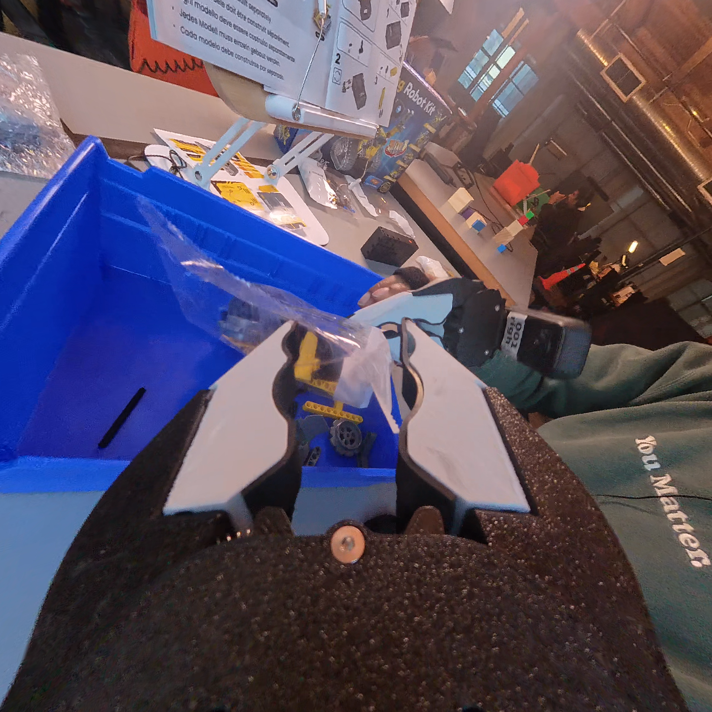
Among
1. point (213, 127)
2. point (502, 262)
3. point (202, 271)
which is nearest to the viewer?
point (202, 271)

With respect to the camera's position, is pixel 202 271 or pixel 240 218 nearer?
pixel 202 271

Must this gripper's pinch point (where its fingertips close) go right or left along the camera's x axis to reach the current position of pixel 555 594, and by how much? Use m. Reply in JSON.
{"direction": "right", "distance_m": 0.031}

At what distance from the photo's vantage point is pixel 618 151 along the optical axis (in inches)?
179.18

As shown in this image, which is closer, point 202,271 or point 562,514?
point 562,514

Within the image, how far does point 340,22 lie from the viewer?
277mm

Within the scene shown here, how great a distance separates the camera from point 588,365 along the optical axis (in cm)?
45.2

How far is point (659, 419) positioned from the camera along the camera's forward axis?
351 millimetres

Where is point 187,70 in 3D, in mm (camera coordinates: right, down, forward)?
(-883, -1494, 1562)

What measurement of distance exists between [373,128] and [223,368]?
35.9 centimetres

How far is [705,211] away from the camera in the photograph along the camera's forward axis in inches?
169.54

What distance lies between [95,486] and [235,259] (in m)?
0.203

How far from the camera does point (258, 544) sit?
52 millimetres

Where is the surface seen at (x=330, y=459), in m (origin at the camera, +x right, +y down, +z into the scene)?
(-0.025, 0.102, 0.296)

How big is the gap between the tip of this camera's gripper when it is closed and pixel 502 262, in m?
0.988

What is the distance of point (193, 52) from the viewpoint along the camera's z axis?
0.614 ft

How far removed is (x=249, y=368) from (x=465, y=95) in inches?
233.05

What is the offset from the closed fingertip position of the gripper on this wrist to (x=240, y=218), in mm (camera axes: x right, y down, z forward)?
(-98, -102, 101)

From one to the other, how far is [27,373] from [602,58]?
270.19 inches

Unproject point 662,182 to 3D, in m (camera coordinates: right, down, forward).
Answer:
(4.595, -2.596, 4.473)

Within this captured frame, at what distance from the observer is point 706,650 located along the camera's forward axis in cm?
21.4

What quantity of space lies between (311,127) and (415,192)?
58.1cm

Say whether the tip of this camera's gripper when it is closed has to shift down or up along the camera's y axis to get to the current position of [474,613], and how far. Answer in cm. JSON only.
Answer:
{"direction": "down", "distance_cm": 5.3}

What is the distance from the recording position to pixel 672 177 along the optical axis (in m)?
4.423

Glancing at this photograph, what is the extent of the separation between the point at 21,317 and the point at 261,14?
25.6cm

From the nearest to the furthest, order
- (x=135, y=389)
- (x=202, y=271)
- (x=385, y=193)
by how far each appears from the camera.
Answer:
(x=202, y=271), (x=135, y=389), (x=385, y=193)

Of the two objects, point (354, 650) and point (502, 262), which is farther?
point (502, 262)
